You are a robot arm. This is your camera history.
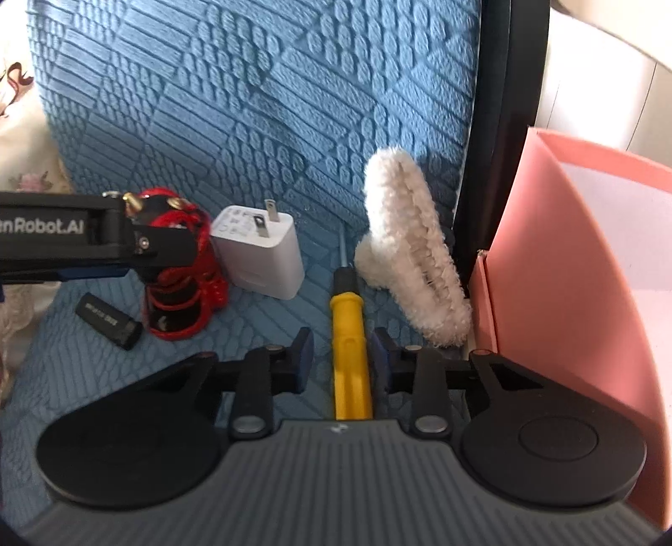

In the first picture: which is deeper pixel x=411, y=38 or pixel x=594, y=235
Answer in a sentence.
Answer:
I'd go with pixel x=411, y=38.
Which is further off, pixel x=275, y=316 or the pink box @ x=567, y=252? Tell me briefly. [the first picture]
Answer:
Pixel x=275, y=316, by depth.
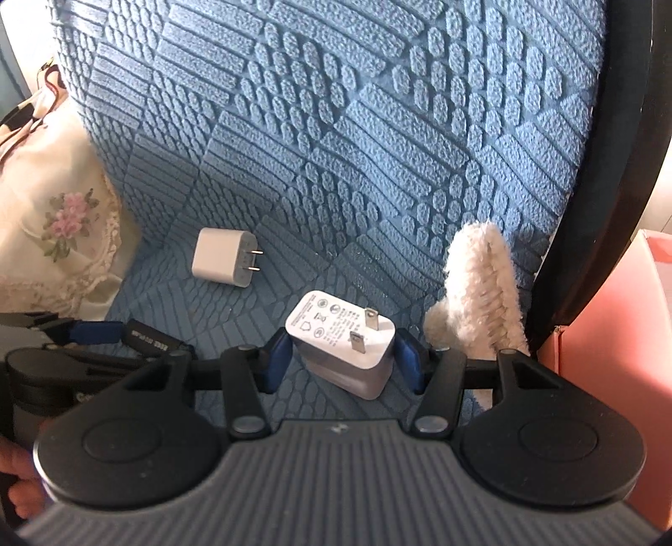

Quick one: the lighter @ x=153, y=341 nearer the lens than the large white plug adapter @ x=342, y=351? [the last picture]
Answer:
no
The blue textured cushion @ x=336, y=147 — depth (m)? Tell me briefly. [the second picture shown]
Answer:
0.153 m.
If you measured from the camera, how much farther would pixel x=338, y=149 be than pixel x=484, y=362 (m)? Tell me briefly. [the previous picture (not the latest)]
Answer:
Approximately 0.100 m.
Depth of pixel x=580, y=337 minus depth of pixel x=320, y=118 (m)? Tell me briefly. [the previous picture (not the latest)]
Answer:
Just about -0.097 m.
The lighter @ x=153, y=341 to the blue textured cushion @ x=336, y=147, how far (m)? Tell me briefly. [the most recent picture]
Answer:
0.184 m
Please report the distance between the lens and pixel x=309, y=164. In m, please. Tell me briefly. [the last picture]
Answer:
Around 0.165 m.
